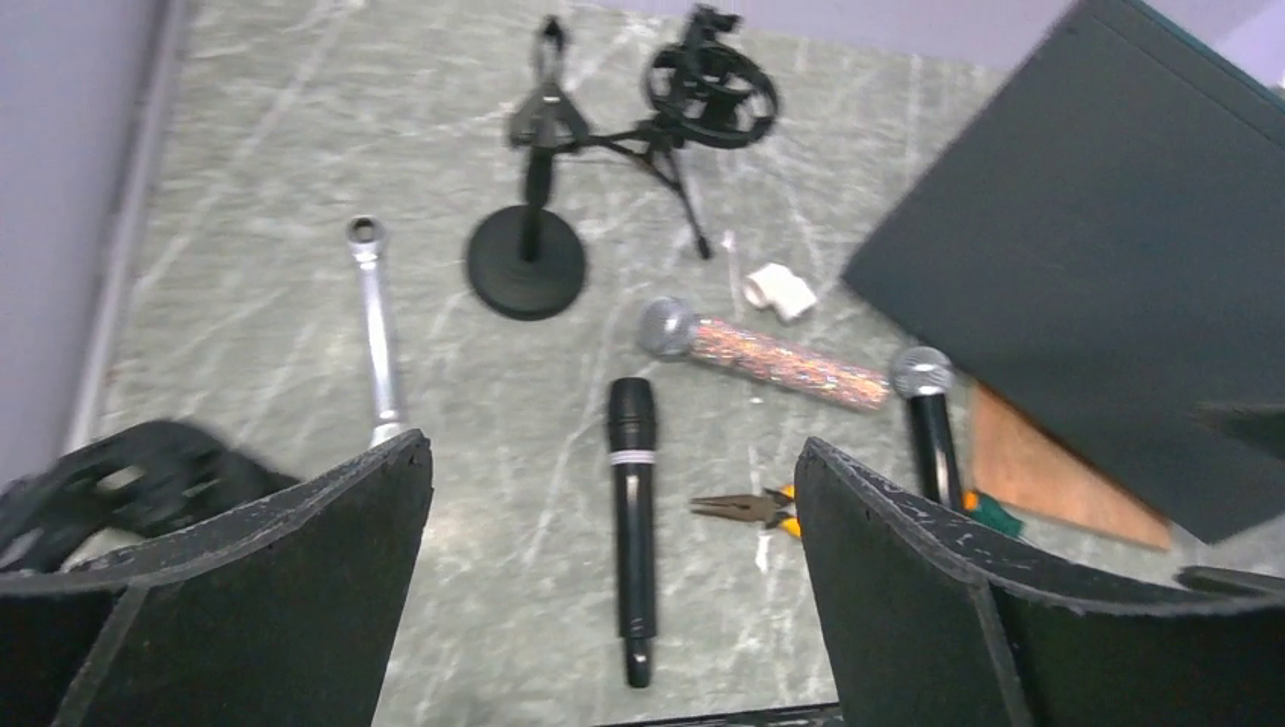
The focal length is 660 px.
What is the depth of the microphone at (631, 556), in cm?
50.4
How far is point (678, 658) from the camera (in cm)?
51.4
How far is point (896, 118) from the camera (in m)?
0.76
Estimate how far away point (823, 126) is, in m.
0.73
